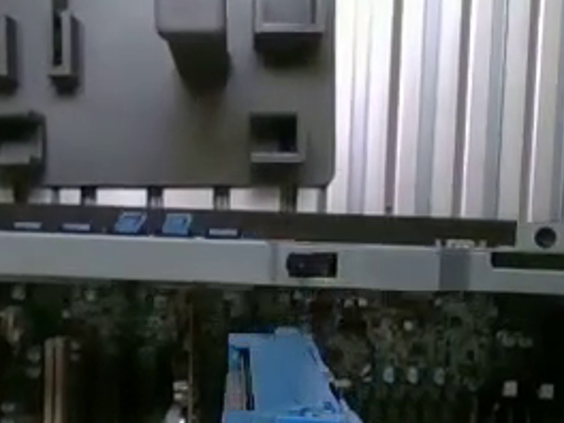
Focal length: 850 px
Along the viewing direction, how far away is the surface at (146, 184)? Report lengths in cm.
about 49.5cm
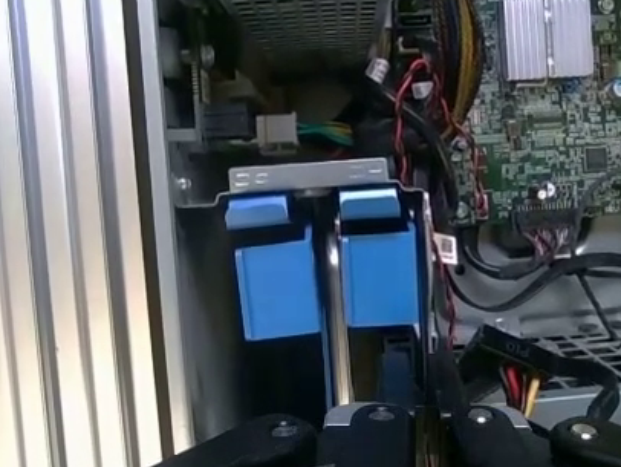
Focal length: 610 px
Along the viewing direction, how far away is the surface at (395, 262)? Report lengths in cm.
about 17.0cm
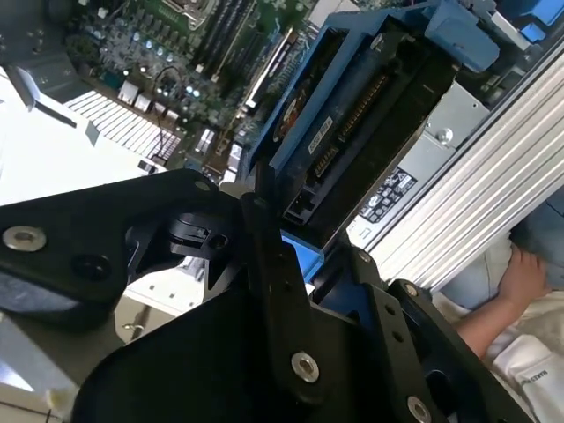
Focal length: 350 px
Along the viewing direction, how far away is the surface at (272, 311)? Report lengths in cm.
about 7.3cm
